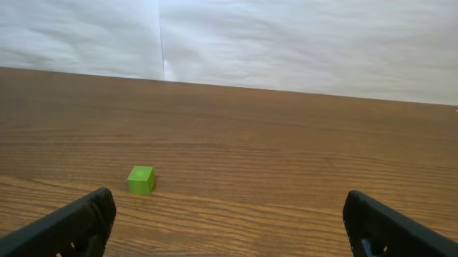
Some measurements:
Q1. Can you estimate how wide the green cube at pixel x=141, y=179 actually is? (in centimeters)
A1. Looks like 3.4 centimeters.

